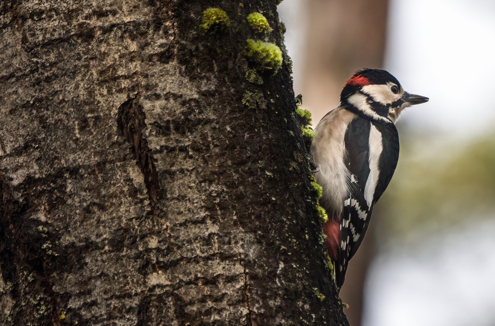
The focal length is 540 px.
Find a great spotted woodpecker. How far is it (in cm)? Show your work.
Position in the image: (357, 158)
Edges: (337, 285), (377, 70)
Size in the image = sqrt((377 - 337)**2 + (285 - 70)**2) = 219 px
Physical size ~ 19.5 cm
Depth = focal length * physical size / size in the image = 540 * 19.5 / 219 = 48.1 cm
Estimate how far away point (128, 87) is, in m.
0.257
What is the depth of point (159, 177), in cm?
25.3
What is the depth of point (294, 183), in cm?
26.6
